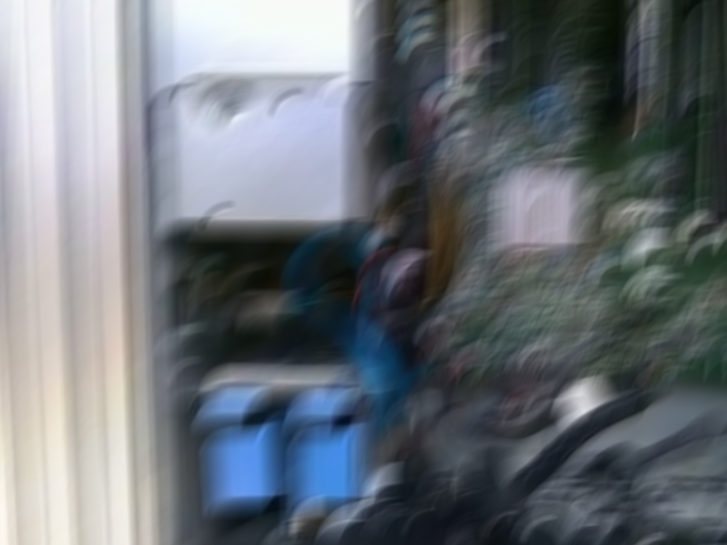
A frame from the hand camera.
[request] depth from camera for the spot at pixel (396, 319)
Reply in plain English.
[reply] Estimated at 10.8 inches.
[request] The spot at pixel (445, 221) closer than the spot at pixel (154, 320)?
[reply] no
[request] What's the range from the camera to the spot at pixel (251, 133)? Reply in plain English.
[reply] The camera is 8.0 inches from the spot at pixel (251, 133).
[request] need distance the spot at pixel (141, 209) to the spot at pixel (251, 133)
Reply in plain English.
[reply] About 1.7 inches, straight-line.
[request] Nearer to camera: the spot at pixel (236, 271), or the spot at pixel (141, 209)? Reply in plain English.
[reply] The spot at pixel (141, 209), I think.
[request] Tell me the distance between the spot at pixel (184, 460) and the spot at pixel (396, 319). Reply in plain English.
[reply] Straight line: 4.1 inches.
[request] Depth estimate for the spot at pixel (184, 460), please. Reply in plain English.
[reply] 9.2 inches from the camera.
